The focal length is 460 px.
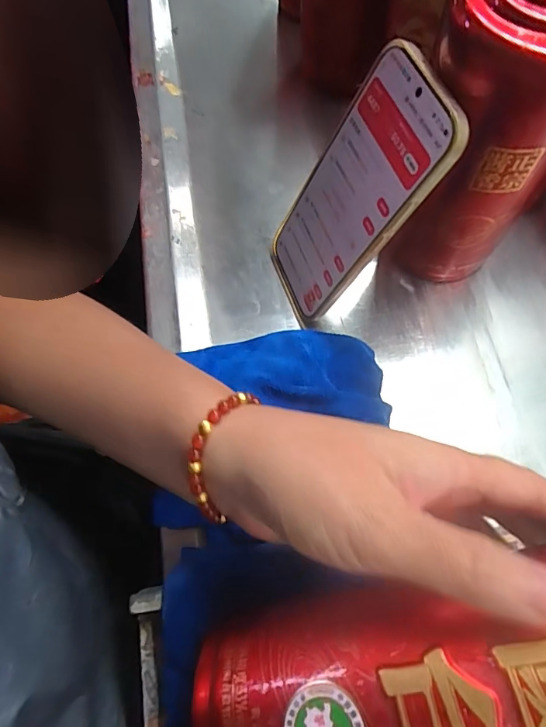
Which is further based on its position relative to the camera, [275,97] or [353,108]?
[275,97]

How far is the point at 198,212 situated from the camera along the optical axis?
1.227ft

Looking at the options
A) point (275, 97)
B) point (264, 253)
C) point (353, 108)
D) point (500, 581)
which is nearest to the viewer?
point (500, 581)

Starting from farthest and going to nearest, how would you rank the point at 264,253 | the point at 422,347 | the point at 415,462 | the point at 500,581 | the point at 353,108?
the point at 264,253, the point at 422,347, the point at 353,108, the point at 415,462, the point at 500,581

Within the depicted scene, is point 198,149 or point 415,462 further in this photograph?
point 198,149

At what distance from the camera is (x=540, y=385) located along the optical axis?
1.020 feet

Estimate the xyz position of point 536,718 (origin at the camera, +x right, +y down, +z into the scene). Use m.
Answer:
(0.077, 0.104, 0.135)

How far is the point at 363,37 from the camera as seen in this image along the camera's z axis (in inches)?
15.06

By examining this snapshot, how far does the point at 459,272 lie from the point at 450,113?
0.14m

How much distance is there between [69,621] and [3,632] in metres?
0.04

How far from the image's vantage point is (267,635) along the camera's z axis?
18.5 cm

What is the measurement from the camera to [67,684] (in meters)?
0.21

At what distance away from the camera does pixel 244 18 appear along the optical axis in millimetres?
736

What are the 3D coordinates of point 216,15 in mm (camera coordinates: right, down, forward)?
(-85, -526, 697)

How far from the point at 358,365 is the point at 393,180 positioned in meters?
0.11

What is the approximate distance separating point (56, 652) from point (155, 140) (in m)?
0.38

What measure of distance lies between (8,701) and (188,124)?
419mm

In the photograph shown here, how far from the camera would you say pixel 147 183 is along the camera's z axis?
384mm

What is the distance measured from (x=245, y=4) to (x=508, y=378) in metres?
0.74

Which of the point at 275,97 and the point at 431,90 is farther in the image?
the point at 275,97

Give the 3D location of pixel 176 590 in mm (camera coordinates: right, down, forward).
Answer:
(-49, 115, 233)

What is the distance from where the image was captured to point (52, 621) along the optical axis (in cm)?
21.8

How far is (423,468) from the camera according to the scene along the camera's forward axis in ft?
0.58
